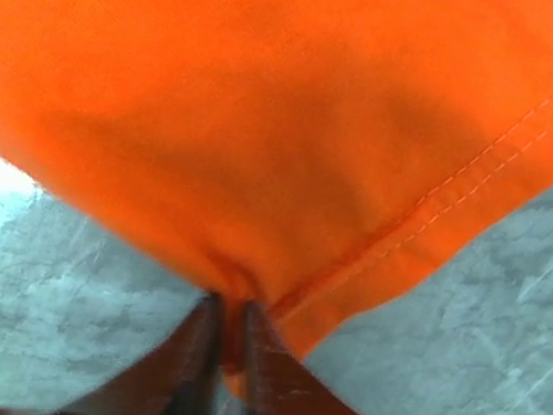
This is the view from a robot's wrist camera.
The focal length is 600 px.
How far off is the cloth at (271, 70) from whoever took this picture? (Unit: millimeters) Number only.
135
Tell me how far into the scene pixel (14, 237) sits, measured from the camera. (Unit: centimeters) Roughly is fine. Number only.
13
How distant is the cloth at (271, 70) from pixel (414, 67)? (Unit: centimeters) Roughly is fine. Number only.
3
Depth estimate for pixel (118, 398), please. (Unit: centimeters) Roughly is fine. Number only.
8
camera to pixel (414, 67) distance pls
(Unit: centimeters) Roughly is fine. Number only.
14
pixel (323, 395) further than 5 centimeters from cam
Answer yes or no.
yes
